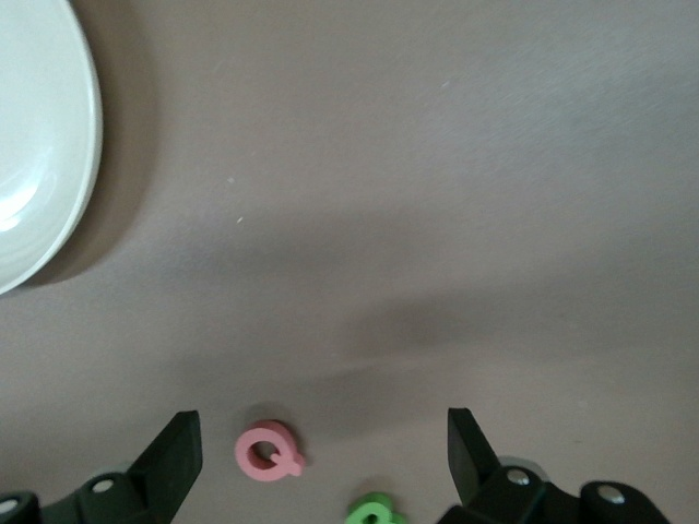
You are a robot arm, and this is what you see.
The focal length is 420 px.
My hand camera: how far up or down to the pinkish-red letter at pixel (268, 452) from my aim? Down by 56 millimetres.
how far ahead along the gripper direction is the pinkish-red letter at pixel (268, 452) 69 millimetres.
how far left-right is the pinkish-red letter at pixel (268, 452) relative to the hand Left by 36 millimetres.
